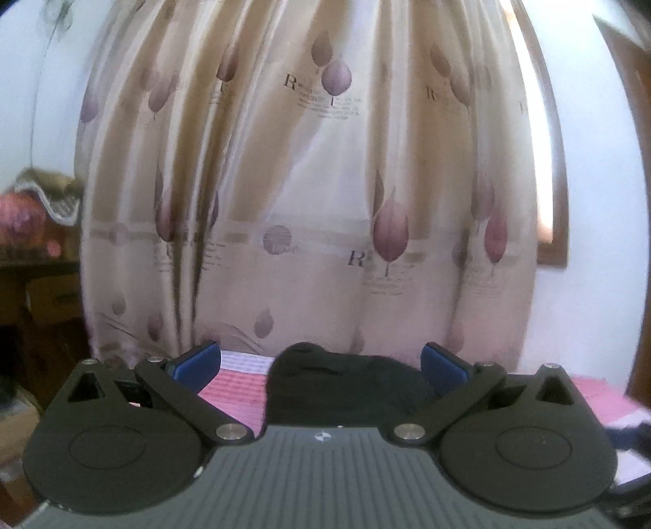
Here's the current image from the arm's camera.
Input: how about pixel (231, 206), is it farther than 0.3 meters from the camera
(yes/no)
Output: yes
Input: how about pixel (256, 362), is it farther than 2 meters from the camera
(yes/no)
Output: no
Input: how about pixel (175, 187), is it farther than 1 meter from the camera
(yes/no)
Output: no
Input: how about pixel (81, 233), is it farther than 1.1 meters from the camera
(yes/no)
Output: no
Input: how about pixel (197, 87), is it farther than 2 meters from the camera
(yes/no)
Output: no
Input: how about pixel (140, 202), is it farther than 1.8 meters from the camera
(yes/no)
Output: no
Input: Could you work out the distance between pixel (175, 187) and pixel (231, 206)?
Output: Straight line: 0.193 meters.
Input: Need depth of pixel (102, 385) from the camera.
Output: It's 0.066 meters away.
